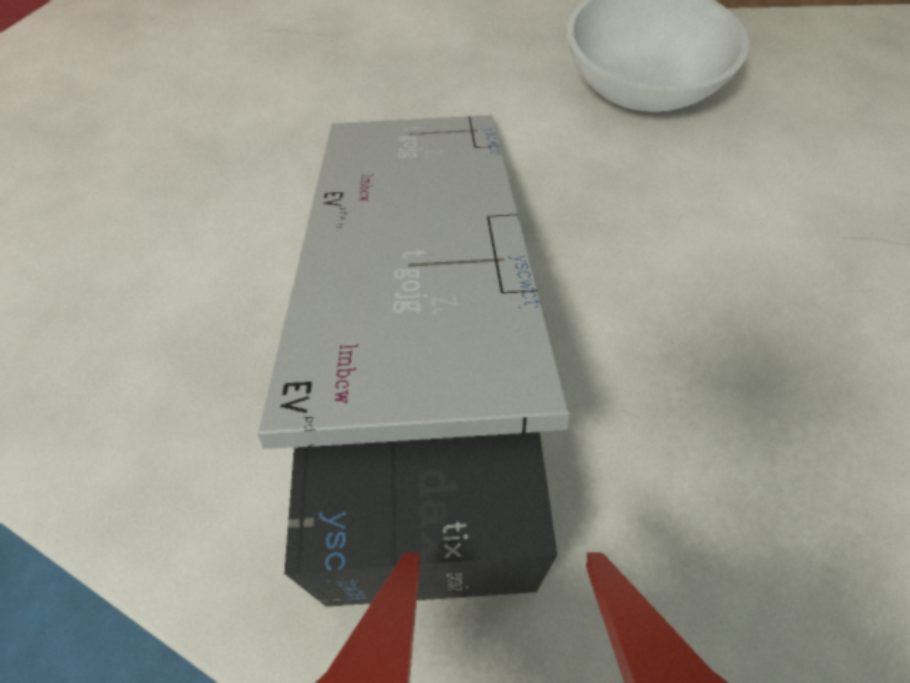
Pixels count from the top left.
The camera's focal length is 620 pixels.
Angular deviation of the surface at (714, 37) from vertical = 29°
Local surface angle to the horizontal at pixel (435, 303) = 17°
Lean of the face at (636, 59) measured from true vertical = 90°
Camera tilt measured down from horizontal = 59°
